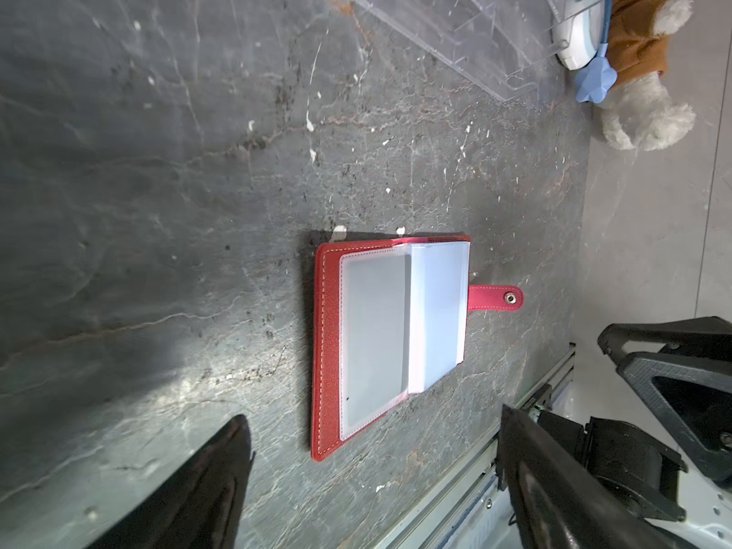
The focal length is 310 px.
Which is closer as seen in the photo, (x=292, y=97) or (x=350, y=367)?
(x=292, y=97)

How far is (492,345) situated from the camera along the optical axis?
12.97 inches

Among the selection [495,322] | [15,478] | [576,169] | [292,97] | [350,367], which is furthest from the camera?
[576,169]

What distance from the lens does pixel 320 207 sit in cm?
15.2

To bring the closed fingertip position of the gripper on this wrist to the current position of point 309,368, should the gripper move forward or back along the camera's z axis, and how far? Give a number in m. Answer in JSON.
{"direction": "forward", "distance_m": 0.064}

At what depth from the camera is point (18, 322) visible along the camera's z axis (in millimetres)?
89

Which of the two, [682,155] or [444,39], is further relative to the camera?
[682,155]

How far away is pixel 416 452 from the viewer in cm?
24.2

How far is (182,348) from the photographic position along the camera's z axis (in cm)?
11.8

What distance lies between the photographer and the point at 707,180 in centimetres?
50.4

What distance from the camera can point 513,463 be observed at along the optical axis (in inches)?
3.35

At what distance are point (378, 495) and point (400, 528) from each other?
0.050 meters

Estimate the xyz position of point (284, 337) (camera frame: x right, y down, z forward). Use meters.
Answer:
(-0.038, 0.027, 0.147)

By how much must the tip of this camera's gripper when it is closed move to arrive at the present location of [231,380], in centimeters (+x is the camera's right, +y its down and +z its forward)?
(-5.9, -0.5, 3.6)

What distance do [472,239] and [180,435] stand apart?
0.776ft

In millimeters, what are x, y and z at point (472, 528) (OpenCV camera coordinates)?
(114, 253, 334)

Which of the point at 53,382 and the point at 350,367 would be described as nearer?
the point at 53,382

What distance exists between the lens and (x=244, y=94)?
121 millimetres

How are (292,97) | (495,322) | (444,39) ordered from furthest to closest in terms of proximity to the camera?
(495,322) → (444,39) → (292,97)

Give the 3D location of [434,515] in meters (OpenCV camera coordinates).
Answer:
(0.061, 0.197, 0.276)

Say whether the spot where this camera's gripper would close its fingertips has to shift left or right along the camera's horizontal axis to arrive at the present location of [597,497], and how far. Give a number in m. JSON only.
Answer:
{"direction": "right", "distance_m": 0.042}

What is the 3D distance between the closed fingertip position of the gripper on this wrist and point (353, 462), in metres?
0.114

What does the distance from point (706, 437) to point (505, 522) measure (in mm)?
328

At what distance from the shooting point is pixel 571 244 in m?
0.540

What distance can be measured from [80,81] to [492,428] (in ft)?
1.350

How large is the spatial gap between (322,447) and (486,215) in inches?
8.91

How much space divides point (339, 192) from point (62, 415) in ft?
0.414
